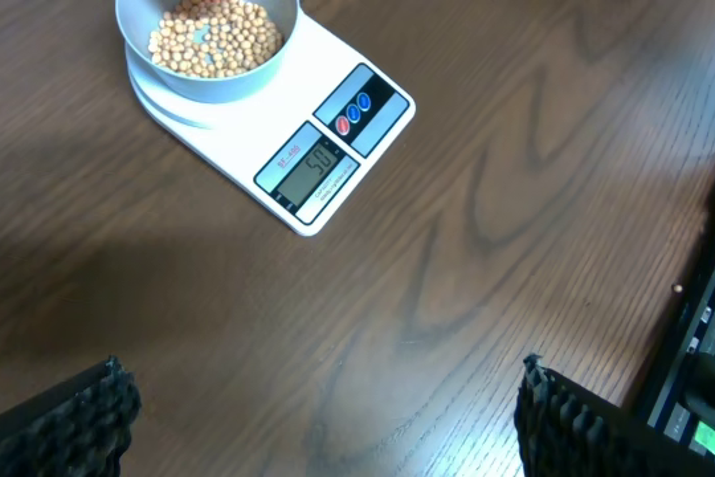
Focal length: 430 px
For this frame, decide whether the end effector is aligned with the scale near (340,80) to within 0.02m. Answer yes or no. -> No
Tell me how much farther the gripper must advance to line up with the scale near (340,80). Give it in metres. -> 0.305m
